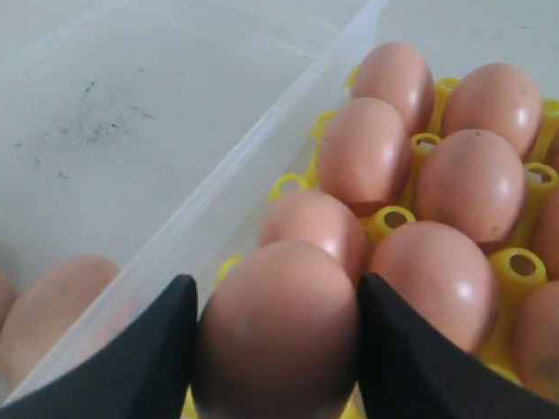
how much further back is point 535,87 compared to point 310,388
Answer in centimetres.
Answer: 10.2
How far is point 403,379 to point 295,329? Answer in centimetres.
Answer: 2.3
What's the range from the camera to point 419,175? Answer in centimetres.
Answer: 19.2
